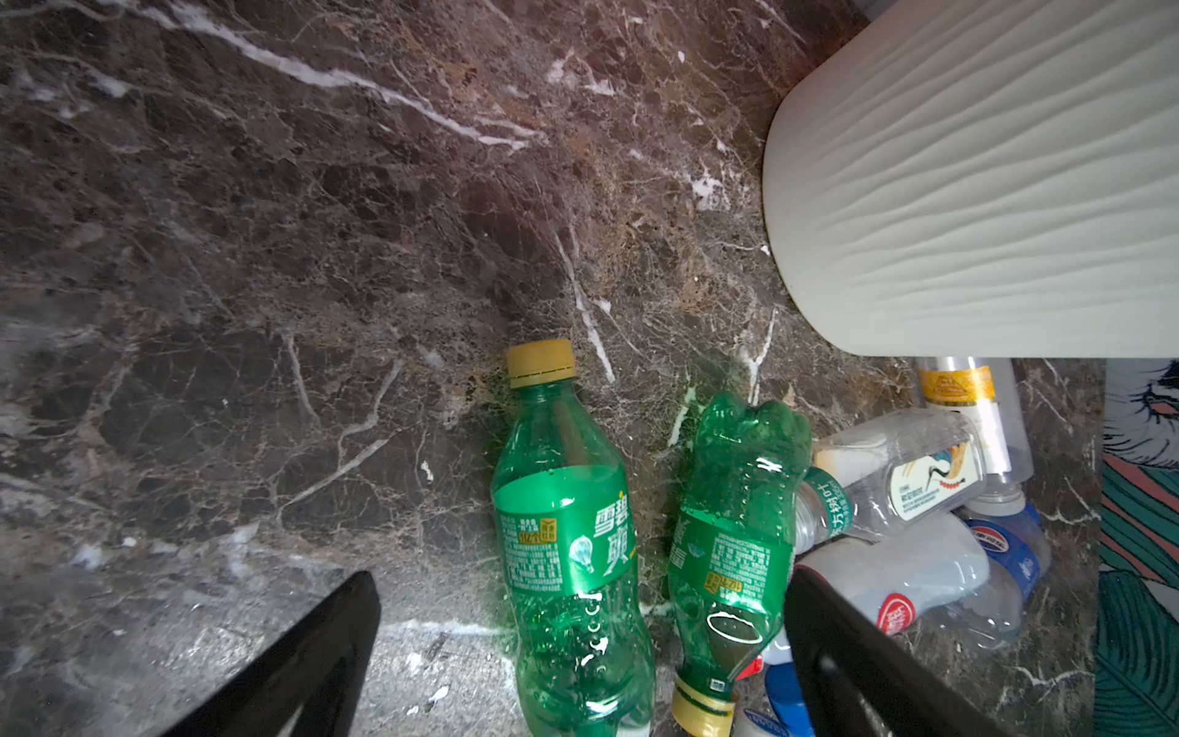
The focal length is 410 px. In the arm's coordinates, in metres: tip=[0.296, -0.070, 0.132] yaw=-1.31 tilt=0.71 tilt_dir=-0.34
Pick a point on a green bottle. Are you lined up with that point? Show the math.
Green bottle: pixel (559, 482)
Spot straight below the gripper: (464, 491)
Gap right in the picture ~ 0.025 m
Gap up in the picture ~ 0.011 m
Picture right, in the arm's axes = (cos(yaw), sin(yaw)) = (cos(-1.31), sin(-1.31)) = (0.258, -0.966)
Picture up, in the arm's axes = (-sin(yaw), cos(yaw)) = (0.966, 0.258)
Move = gap right * picture right + gap up * picture up = 0.025 * (0.258, -0.966) + 0.011 * (0.966, 0.258) = (0.017, -0.021) m
New position = tip + move = (0.296, -0.070) + (0.017, -0.021) = (0.313, -0.091) m
Length of the move = sqrt(0.017**2 + (-0.021)**2) = 0.027 m
Lined up (within 0.02 m)? 0.027 >= 0.02, so no
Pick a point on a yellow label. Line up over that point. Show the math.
Yellow label: pixel (952, 387)
Spot straight below the gripper: (464, 491)
Gap right in the picture ~ 0.385 m
Gap up in the picture ~ 0.050 m
Picture right, in the arm's axes = (cos(yaw), sin(yaw)) = (cos(-1.31), sin(-1.31)) = (0.258, -0.966)
Picture up, in the arm's axes = (-sin(yaw), cos(yaw)) = (0.966, 0.258)
Move = gap right * picture right + gap up * picture up = 0.385 * (0.258, -0.966) + 0.050 * (0.966, 0.258) = (0.148, -0.359) m
New position = tip + move = (0.296, -0.070) + (0.148, -0.359) = (0.444, -0.429) m
Length of the move = sqrt(0.148**2 + (-0.359)**2) = 0.388 m
Lined up before the move (within 0.02 m)? 0.388 >= 0.02, so no
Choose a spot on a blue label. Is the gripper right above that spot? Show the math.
Blue label: pixel (1009, 551)
Spot straight below the gripper: (464, 491)
Gap right in the picture ~ 0.414 m
Gap up in the picture ~ -0.071 m
Picture right, in the arm's axes = (cos(yaw), sin(yaw)) = (cos(-1.31), sin(-1.31)) = (0.258, -0.966)
Picture up, in the arm's axes = (-sin(yaw), cos(yaw)) = (0.966, 0.258)
Move = gap right * picture right + gap up * picture up = 0.414 * (0.258, -0.966) + (-0.071) * (0.966, 0.258) = (0.038, -0.418) m
New position = tip + move = (0.296, -0.070) + (0.038, -0.418) = (0.334, -0.488) m
Length of the move = sqrt(0.038**2 + (-0.418)**2) = 0.420 m
Lined up (within 0.02 m)? 0.420 >= 0.02, so no
